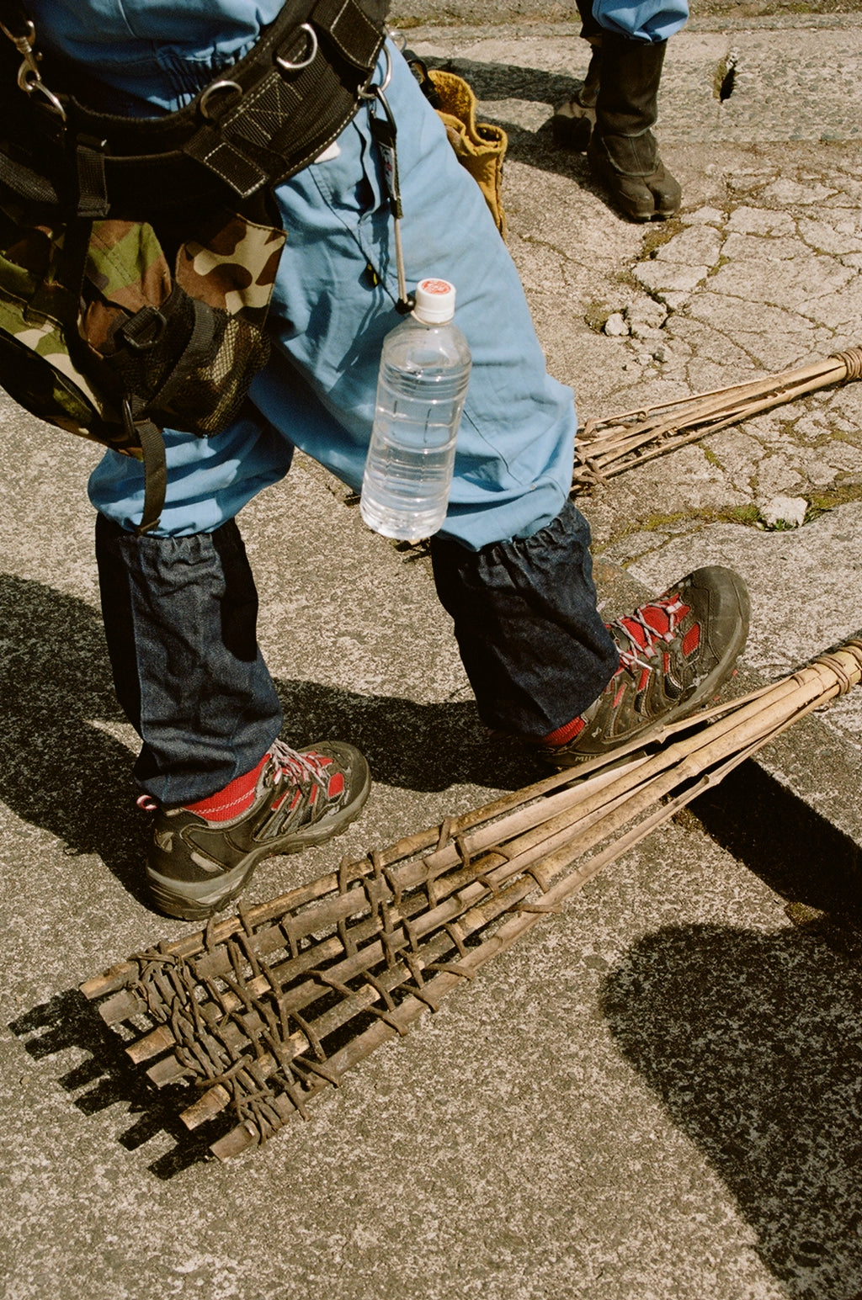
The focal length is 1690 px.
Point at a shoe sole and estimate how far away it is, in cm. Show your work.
Position in the image: (241, 874)
Edge pixels: (160, 910), (368, 793)
Apparent size = √((368 - 160)² + (910 - 793)²) = 239 px
Physical size ≈ 22.4 cm
Distance = focal length · physical size / apparent size = 1690 · 22.4 / 239 = 158.4 cm
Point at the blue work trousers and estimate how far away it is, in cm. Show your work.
Position in the image: (327, 416)
Edge pixels: (276, 7), (491, 722)
Apparent size = √((491 - 276)² + (722 - 7)²) = 747 px
Physical size ≈ 63.2 cm
Distance = focal length · physical size / apparent size = 1690 · 63.2 / 747 = 143.0 cm
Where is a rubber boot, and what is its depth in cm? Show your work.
Position in the image: (632, 130)
Edge pixels: (622, 37), (640, 220)
Apparent size = √((640 - 622)² + (220 - 37)²) = 184 px
Physical size ≈ 29.0 cm
Distance = focal length · physical size / apparent size = 1690 · 29.0 / 184 = 266.4 cm
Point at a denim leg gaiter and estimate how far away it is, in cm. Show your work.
Position in the image: (188, 658)
Edge pixels: (162, 538), (214, 793)
Apparent size = √((214 - 162)² + (793 - 538)²) = 260 px
Physical size ≈ 22.9 cm
Distance = focal length · physical size / apparent size = 1690 · 22.9 / 260 = 148.8 cm
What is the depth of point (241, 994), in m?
1.44
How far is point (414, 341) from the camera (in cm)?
131.3
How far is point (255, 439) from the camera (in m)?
1.43
